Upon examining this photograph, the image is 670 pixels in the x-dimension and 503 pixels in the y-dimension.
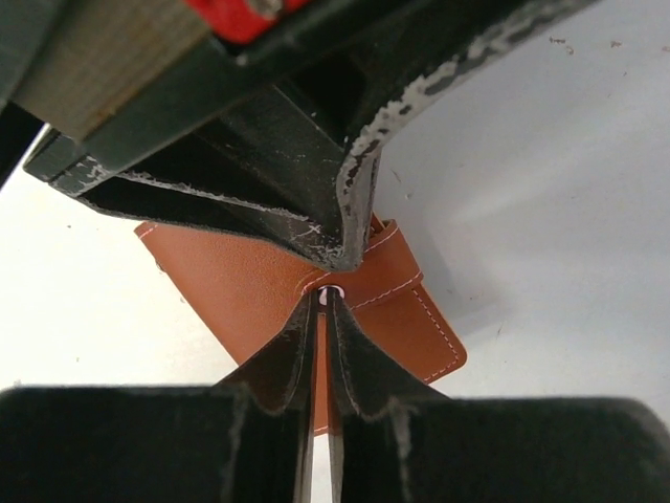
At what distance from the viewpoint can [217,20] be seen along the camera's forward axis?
0.028 meters

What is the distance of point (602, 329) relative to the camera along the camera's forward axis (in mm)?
169

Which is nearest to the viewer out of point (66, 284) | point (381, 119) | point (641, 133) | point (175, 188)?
point (381, 119)

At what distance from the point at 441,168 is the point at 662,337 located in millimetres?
106

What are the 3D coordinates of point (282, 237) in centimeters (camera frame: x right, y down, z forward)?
(-1.5, -0.4, 12.4)

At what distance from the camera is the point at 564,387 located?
182 millimetres

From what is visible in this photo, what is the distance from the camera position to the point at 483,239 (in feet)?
0.524

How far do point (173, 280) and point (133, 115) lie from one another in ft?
0.451

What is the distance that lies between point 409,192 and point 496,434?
0.424 ft

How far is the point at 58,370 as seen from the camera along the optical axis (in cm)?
20.7

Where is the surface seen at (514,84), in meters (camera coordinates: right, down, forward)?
(0.055, -0.051, 0.138)

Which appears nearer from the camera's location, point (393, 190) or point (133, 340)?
point (393, 190)

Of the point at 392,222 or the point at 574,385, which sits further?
the point at 574,385

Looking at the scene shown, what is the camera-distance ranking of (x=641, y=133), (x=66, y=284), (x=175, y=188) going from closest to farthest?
1. (x=175, y=188)
2. (x=641, y=133)
3. (x=66, y=284)

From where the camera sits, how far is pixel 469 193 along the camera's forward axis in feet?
0.504

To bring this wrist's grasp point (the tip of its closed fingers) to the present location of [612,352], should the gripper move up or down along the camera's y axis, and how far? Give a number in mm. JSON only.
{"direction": "down", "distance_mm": 22}

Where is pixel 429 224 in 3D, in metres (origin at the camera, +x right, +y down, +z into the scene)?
(0.033, -0.009, 0.160)

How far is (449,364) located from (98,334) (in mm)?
149

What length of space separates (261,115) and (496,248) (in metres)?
0.112

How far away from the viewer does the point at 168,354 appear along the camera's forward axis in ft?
0.643

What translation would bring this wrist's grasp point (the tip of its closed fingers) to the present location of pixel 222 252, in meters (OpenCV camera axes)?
(-0.036, -0.017, 0.012)

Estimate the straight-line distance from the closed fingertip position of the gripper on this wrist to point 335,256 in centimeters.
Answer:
2.9

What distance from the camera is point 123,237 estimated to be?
175mm

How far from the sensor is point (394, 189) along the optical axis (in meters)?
0.156

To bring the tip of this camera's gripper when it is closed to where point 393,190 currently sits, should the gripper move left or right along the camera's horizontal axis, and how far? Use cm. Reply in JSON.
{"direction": "right", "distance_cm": 2.4}

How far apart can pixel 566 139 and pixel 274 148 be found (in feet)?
0.342

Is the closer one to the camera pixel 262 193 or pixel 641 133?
pixel 262 193
